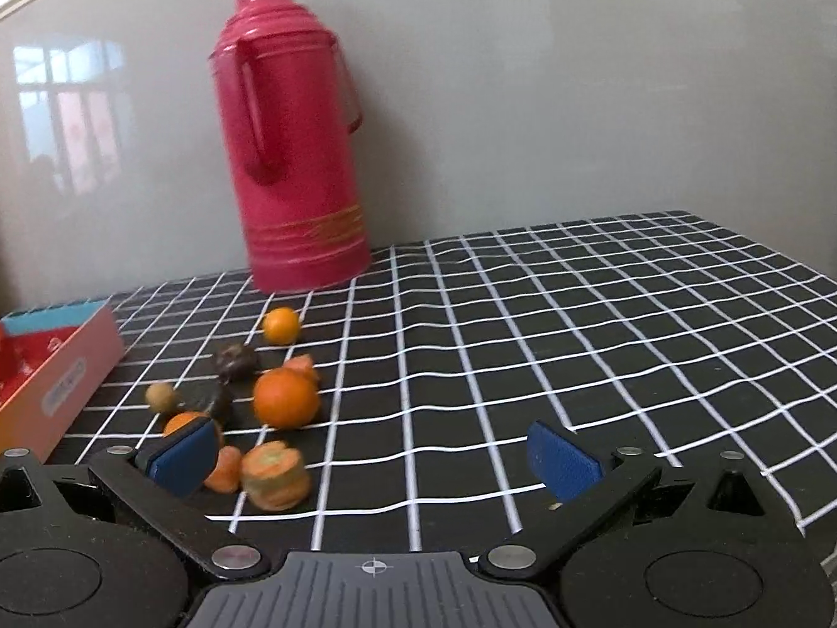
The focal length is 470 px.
The camera is separated from the handle at (338, 53) by 48 cm.
The real-world width of the small orange at (285, 397) is close to 4 cm.
The small orange at (285, 397) sits 28 cm from the camera.
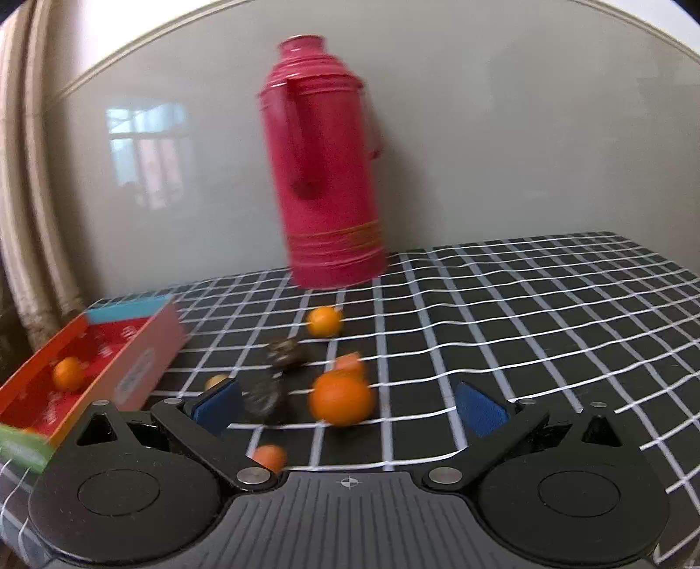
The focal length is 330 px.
The camera is separated from the small round orange fruit at (341, 400) by 20 cm.
The real-world width of the small round orange fruit at (341, 400) is close to 4 cm.
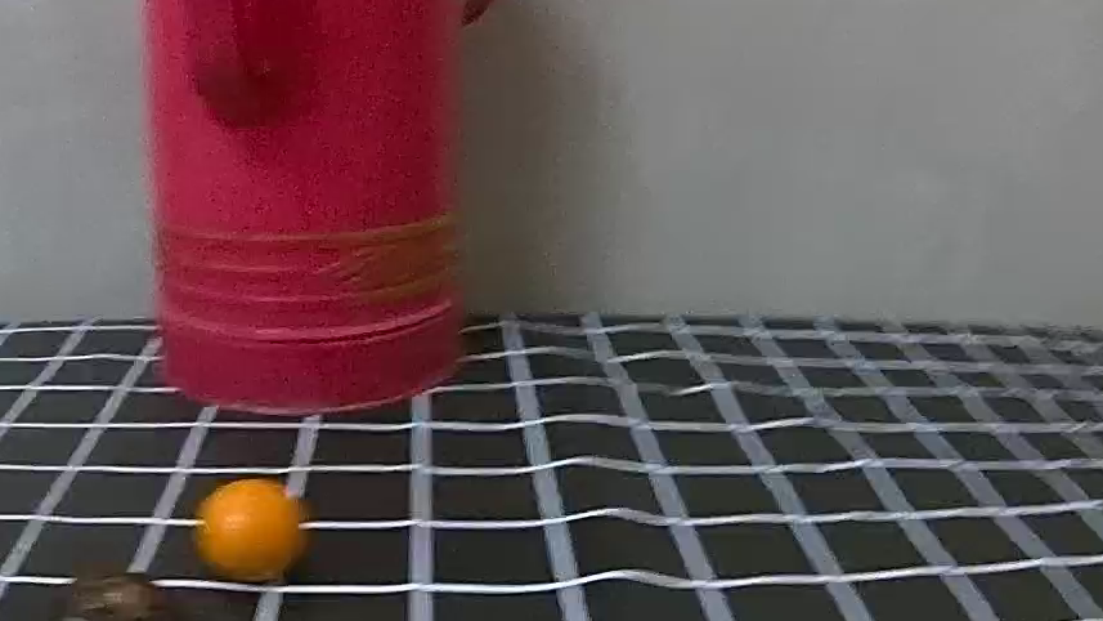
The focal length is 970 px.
The camera is separated from the dark wrinkled fruit at (116, 619) by 25 cm.
The real-world width of the small orange fruit at (252, 526) is close to 3 cm.
